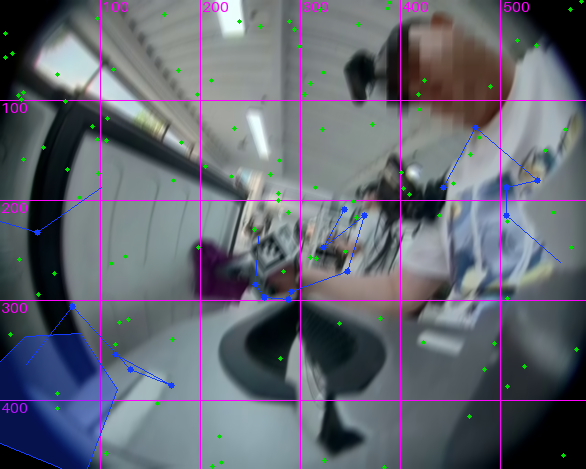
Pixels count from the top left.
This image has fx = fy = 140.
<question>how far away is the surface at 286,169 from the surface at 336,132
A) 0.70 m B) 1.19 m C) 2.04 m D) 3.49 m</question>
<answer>C</answer>
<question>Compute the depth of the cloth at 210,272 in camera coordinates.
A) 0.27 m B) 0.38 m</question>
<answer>A</answer>
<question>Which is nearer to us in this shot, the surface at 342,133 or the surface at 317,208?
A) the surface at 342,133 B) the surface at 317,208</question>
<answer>A</answer>
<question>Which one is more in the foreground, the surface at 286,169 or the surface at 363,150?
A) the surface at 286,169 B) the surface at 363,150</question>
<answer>B</answer>
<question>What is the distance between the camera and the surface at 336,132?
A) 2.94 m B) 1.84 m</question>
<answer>B</answer>
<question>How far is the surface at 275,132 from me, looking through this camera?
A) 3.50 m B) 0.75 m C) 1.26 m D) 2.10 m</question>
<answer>D</answer>
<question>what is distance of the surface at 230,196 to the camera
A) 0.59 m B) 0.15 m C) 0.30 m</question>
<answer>C</answer>
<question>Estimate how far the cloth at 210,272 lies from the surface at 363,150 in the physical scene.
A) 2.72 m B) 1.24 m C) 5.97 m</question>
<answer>A</answer>
